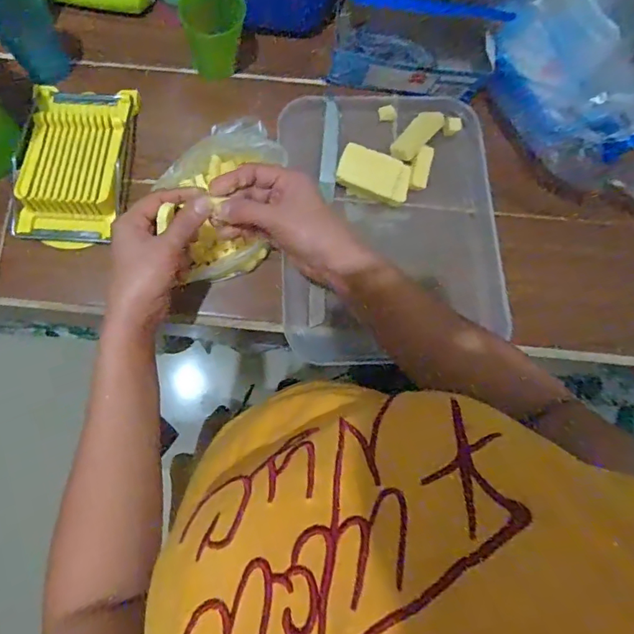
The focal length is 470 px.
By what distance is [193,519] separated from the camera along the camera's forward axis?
28.5 centimetres

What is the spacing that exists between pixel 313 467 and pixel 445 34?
47.5 cm

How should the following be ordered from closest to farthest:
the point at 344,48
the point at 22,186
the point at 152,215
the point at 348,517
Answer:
the point at 348,517, the point at 152,215, the point at 22,186, the point at 344,48

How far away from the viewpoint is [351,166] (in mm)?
518

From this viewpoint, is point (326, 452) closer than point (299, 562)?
No

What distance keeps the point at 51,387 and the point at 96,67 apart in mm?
461

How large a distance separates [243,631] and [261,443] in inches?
6.11

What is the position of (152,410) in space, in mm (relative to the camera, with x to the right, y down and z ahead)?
(-139, 75, 388)

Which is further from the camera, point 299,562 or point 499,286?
point 499,286

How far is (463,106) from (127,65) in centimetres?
40.9

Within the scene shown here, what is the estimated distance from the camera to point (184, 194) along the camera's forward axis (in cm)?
38.5

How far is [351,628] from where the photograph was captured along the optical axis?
0.743 ft

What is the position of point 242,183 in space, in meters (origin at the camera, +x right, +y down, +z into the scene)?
(-0.066, -0.117, 0.392)

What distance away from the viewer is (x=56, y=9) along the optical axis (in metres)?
0.497

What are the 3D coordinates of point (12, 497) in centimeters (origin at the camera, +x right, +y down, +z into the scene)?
(-41.4, 24.2, 61.7)

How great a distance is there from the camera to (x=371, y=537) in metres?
0.258

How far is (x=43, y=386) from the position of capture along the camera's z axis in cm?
65.9

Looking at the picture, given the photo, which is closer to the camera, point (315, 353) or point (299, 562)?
point (299, 562)

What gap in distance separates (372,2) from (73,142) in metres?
0.370

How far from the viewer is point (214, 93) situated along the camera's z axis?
0.520 meters

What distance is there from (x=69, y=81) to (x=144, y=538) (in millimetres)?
505

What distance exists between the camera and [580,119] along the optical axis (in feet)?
1.623

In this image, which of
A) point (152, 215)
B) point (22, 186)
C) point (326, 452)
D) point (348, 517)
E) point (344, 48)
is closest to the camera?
point (348, 517)
